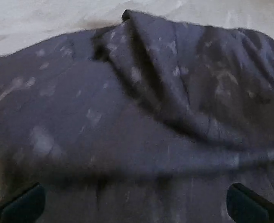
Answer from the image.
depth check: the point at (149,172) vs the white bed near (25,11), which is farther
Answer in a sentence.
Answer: Comparing the point at (149,172) with the white bed near (25,11), the object at greater depth is the white bed near (25,11).
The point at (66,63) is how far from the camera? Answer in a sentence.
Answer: Measured from the camera, the point at (66,63) is 29.5cm away.
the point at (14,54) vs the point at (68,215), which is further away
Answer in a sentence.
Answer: Looking at the point at (14,54) and the point at (68,215), the one further back is the point at (14,54).
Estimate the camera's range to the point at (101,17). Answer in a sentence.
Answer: The point at (101,17) is at a depth of 43.4cm.
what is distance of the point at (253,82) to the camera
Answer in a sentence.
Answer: From the viewpoint of this photo, the point at (253,82) is 31.4cm away.
